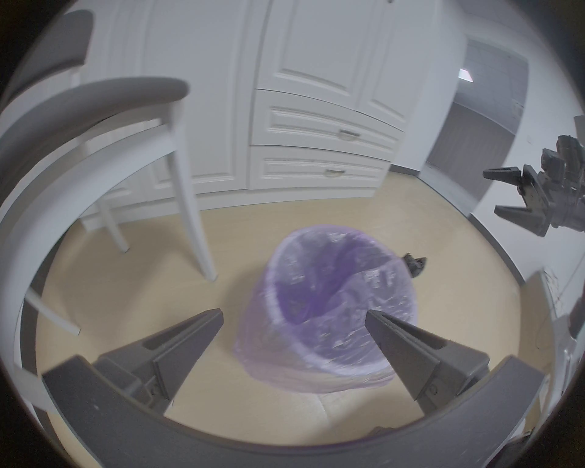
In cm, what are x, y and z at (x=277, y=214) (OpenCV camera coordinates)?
(-6.1, -8.9, 66.9)

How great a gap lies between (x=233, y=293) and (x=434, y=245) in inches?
41.41

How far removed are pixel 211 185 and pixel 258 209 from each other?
0.217 metres

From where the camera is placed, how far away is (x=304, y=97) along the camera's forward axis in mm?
418

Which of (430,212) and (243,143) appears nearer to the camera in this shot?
(243,143)

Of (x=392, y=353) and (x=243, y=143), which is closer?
(x=392, y=353)

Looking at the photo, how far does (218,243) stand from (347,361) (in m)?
0.493

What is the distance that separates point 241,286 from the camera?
0.414 m

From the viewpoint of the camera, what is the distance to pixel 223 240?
518 mm

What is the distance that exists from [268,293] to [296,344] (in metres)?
0.063

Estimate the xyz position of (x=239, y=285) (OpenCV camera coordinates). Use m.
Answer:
(-0.145, 0.141, 0.415)

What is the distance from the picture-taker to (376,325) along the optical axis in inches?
3.04

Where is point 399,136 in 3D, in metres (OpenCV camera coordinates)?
(0.575, -0.521, 0.653)

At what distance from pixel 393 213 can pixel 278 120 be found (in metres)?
0.835

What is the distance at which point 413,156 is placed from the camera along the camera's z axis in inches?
62.08

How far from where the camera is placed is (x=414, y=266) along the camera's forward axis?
1.221ft

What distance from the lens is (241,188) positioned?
0.599 metres

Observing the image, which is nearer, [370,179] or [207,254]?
[207,254]

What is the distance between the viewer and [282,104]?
420 millimetres

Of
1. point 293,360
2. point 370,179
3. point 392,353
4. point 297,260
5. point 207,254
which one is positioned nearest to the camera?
point 392,353

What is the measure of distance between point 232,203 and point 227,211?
4.5cm

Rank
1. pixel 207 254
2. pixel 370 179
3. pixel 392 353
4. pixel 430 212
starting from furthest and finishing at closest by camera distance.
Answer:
pixel 430 212 > pixel 370 179 > pixel 207 254 > pixel 392 353

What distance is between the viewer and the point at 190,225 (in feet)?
0.863
